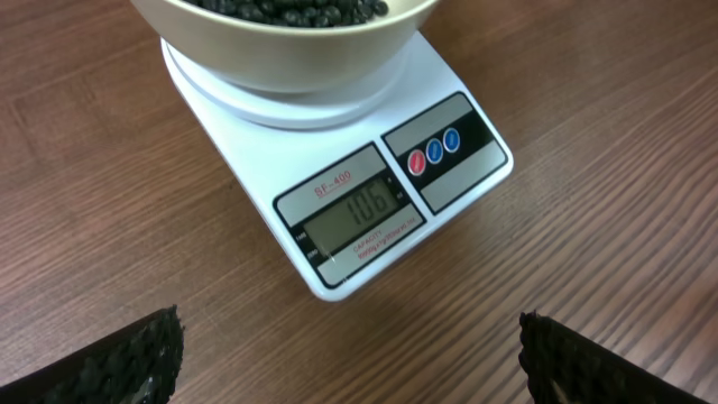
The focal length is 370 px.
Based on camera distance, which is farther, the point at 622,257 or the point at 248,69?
the point at 622,257

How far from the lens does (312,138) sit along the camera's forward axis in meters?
0.200

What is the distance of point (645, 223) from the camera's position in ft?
0.849

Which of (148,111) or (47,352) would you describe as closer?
(47,352)

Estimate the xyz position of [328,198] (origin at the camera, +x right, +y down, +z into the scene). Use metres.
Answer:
(-0.017, -0.003, 0.195)

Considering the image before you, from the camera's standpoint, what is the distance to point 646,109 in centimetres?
29.5

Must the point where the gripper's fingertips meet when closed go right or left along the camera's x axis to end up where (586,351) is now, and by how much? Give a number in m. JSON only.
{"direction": "right", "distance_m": 0.047}

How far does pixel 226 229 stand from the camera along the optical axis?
20.1cm

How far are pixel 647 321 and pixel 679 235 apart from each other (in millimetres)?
75

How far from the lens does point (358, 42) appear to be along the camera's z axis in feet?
0.446

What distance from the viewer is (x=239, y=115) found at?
0.190m

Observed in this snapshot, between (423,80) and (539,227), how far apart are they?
123 mm

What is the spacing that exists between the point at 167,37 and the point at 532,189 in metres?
0.229

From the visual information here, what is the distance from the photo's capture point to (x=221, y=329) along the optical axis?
0.607 feet

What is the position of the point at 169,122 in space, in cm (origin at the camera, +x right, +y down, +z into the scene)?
(-11.2, -4.7, 21.4)

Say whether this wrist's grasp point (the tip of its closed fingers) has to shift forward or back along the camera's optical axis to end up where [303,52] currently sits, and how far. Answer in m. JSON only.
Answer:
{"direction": "forward", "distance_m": 0.038}

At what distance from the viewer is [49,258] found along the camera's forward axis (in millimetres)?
180

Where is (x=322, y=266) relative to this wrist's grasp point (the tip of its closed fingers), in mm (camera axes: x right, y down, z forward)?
(-18, -1, 91)

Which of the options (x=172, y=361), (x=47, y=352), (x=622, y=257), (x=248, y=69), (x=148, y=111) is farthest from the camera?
(x=622, y=257)

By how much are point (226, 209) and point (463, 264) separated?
0.144 m

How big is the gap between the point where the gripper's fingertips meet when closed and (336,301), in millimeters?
93

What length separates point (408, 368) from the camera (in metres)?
0.197

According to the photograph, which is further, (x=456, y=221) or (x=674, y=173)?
(x=674, y=173)

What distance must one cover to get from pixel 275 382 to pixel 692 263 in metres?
0.293

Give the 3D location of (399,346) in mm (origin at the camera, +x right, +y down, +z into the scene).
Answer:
(22, 79, 200)

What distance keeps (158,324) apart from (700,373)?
313mm

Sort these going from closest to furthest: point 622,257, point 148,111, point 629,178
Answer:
point 148,111 → point 622,257 → point 629,178
